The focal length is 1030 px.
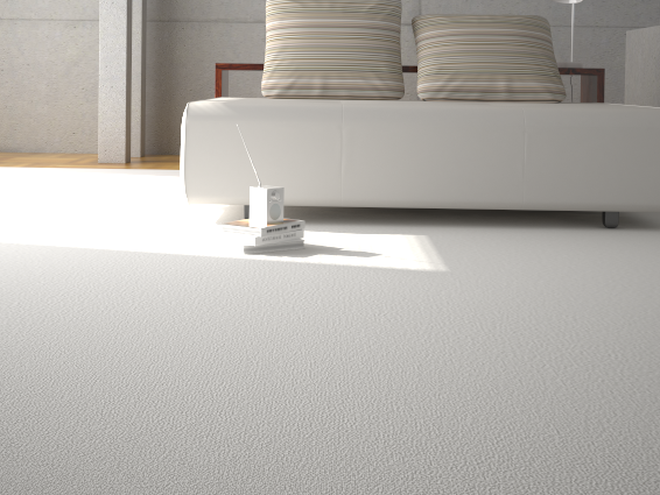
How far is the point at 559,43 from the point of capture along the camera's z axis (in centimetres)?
822

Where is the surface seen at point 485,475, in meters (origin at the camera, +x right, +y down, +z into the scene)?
(0.25, 0.36, 1.70)

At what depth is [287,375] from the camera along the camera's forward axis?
7.30 ft

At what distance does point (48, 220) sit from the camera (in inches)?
175

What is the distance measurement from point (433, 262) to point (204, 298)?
97 cm

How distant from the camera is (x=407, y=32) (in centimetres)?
820

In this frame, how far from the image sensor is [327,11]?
573 cm

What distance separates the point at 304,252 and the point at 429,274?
57cm

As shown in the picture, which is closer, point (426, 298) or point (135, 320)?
point (135, 320)

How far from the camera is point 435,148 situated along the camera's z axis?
437 centimetres

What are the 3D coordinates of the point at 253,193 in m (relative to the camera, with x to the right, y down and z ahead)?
(-0.28, -0.20, 3.79)

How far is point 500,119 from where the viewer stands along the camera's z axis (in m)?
4.36

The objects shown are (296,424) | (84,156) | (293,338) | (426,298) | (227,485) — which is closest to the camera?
(227,485)

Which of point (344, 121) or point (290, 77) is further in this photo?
point (290, 77)

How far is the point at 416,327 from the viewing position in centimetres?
267

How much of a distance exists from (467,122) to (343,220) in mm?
710

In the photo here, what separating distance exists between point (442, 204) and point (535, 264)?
35.1 inches

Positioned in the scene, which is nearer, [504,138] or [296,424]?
[296,424]

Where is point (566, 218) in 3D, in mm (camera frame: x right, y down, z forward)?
(1093, -139, 4833)

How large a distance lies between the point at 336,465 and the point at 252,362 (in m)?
0.62

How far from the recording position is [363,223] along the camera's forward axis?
4.56 m

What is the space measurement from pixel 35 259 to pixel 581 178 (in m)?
2.26

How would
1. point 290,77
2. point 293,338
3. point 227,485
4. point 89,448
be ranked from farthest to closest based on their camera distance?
point 290,77 > point 293,338 > point 89,448 > point 227,485
